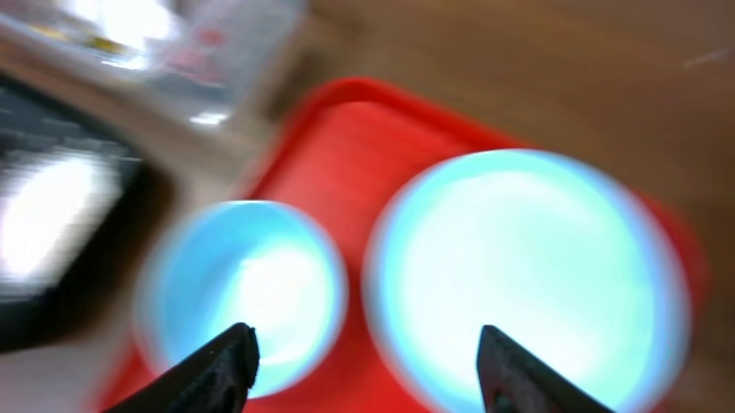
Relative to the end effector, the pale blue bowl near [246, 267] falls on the left.
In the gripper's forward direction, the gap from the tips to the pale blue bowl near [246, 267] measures 15.7 cm.
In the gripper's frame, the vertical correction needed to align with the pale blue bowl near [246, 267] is 8.4 cm down.
